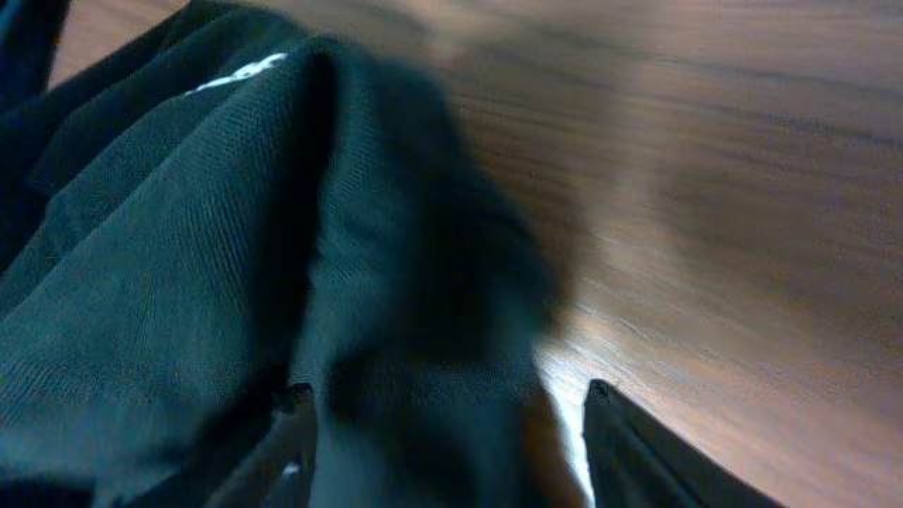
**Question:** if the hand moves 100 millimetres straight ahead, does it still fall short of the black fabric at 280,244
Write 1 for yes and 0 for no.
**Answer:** 0

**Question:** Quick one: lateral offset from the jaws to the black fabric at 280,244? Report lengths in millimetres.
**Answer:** 58 millimetres to the left.

